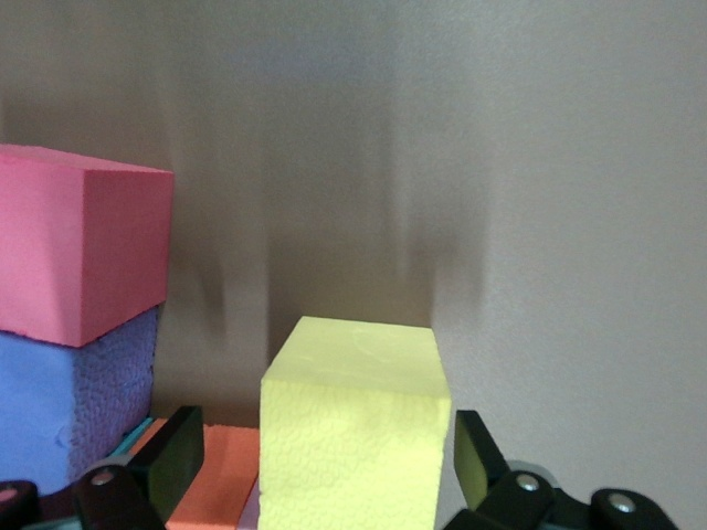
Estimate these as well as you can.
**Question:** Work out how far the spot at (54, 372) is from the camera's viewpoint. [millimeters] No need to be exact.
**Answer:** 144 millimeters

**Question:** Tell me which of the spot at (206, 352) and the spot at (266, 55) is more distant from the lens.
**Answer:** the spot at (206, 352)

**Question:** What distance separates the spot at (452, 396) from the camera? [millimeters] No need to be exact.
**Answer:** 200 millimeters

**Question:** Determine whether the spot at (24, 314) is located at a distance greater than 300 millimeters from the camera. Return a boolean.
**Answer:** false

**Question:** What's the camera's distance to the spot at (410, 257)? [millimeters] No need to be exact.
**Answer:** 187 millimeters

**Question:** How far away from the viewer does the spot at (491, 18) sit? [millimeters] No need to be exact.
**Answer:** 165 millimeters

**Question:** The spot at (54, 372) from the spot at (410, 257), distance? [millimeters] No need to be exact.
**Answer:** 139 millimeters

